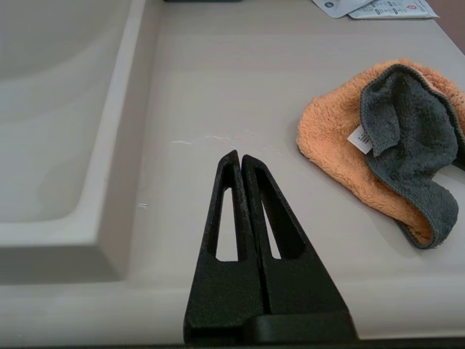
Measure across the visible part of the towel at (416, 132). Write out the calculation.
Actual size: about 12.2 cm
Opposite edges: (361, 200), (455, 86)
Apparent size = sqrt((455 - 361)^2 + (200 - 86)^2) = 148 px
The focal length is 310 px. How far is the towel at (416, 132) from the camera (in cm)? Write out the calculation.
Depth = focal length * actual size / apparent size = 310 * 12.2 / 148 = 25.6 cm
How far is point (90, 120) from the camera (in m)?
0.315
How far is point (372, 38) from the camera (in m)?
0.348
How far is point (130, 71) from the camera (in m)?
0.264
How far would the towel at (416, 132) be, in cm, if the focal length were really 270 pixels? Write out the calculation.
Depth = focal length * actual size / apparent size = 270 * 12.2 / 148 = 22.3 cm
